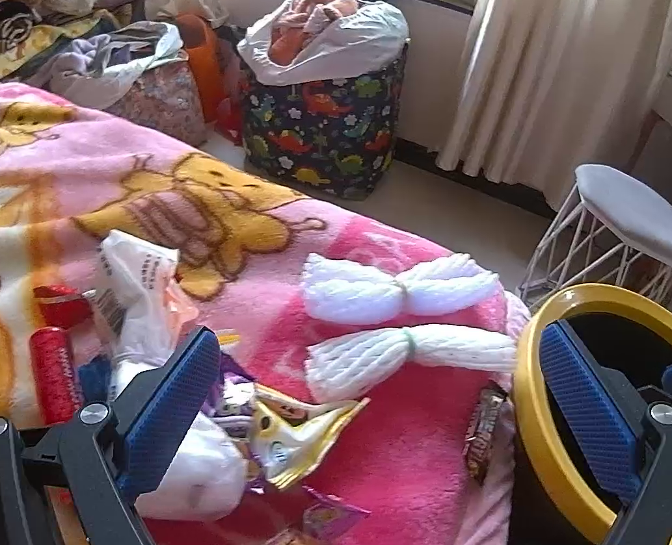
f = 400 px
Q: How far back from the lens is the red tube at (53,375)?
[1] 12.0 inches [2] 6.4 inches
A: [2] 6.4 inches
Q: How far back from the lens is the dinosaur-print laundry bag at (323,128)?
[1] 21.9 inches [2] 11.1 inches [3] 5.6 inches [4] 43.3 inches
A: [4] 43.3 inches
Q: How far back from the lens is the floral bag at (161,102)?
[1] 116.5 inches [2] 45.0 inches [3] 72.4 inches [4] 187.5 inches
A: [2] 45.0 inches
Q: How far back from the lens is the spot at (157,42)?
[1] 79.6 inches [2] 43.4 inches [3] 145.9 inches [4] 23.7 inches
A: [2] 43.4 inches
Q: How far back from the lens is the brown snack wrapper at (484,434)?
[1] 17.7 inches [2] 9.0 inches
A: [2] 9.0 inches
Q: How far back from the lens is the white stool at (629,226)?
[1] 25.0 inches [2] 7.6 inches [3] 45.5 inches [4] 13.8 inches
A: [1] 25.0 inches
